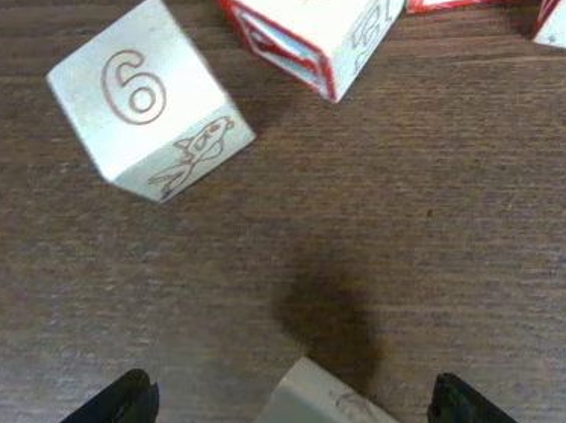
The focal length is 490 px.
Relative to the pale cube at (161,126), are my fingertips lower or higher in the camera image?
In the camera image, the fingertips appear lower than the pale cube at (161,126).
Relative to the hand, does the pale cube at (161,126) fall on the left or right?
The pale cube at (161,126)? left.
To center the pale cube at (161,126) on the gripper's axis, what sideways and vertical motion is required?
Move 1.1 inches left and 1.8 inches up.
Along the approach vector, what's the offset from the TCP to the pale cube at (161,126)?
1.2 inches along the approach axis.
